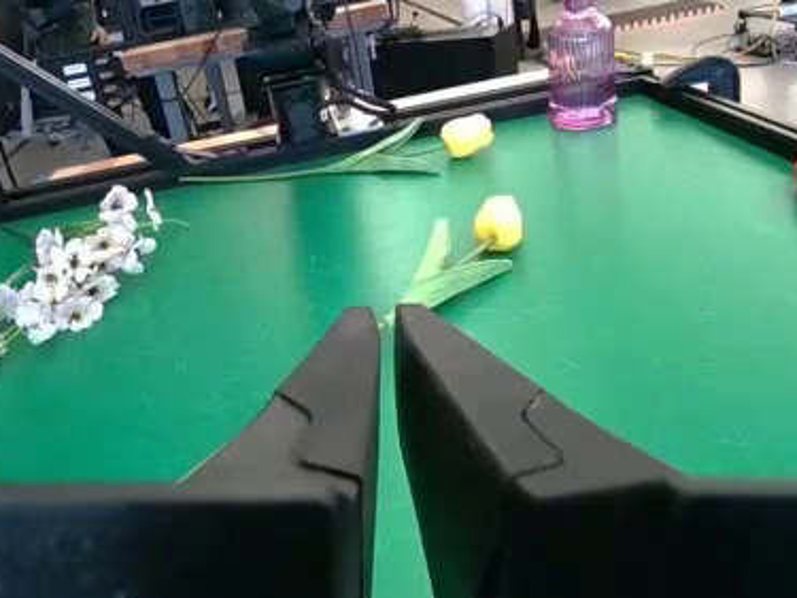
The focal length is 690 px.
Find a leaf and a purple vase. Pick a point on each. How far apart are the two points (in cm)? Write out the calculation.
Leaf: at (438, 247), depth: about 49.2 cm
Purple vase: at (585, 30), depth: about 62.9 cm
Gap across the image: about 25.3 cm
Depth gap = 62.9 - 49.2 = 13.7 cm
Distance = sqrt(gap across the image^2 + depth gap^2) = sqrt(25.3^2 + 13.7^2) = 28.8 cm
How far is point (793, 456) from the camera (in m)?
0.274
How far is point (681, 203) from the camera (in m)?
0.489
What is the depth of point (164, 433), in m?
0.360
